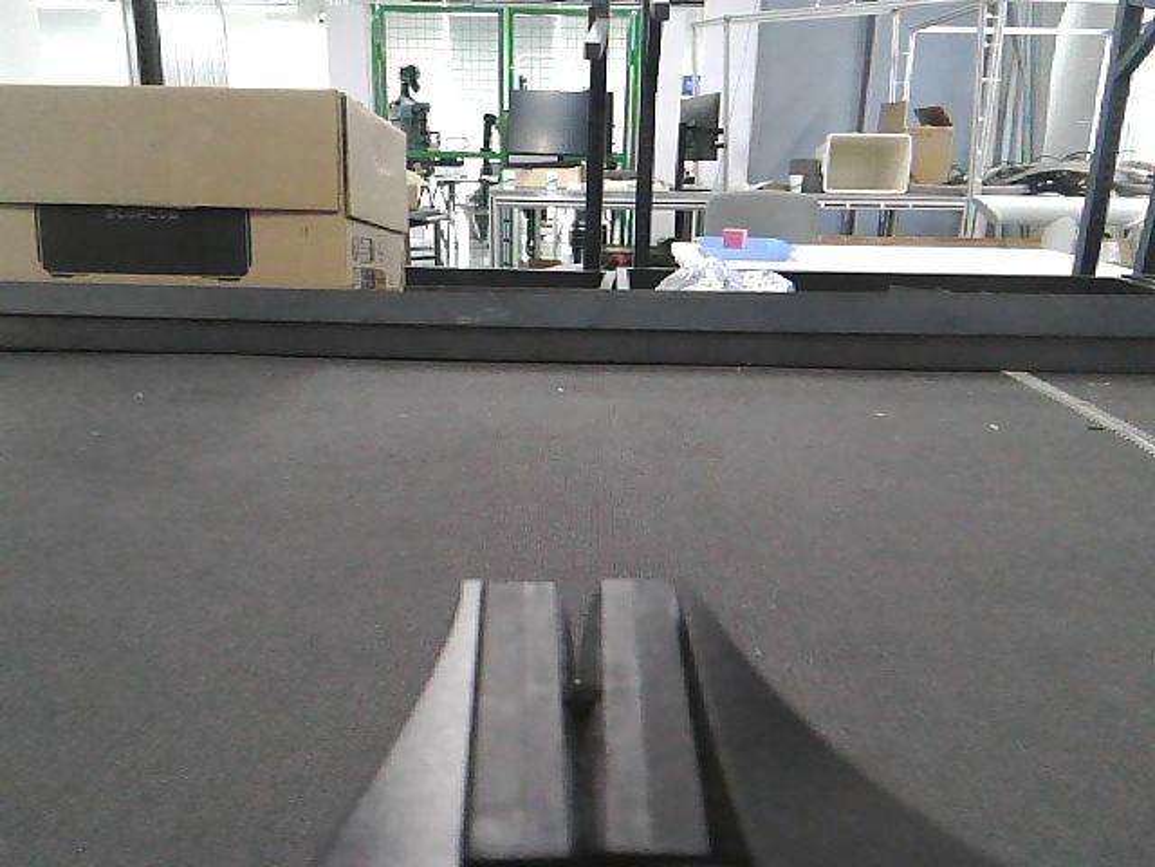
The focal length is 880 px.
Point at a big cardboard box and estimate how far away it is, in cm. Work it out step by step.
Position in the image: (130, 185)
Edges: (201, 283), (205, 88)
Size in the image = √((205 − 201)² + (283 − 88)²) = 195 px
Physical size ≈ 21.0 cm
Distance = focal length × physical size / size in the image = 880 × 21.0 / 195 = 94.8 cm
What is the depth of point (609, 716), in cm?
8.9
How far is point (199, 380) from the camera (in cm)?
89.4
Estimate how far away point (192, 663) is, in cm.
41.8
